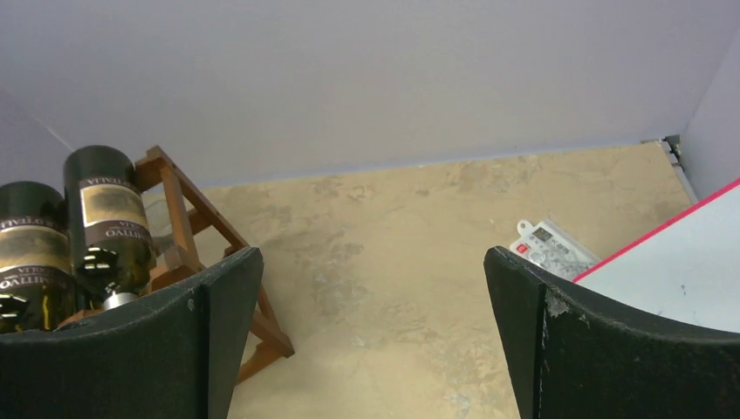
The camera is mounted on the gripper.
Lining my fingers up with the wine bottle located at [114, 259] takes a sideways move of 25.5 centimeters left.
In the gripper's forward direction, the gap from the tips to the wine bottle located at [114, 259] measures 11.4 centimeters.
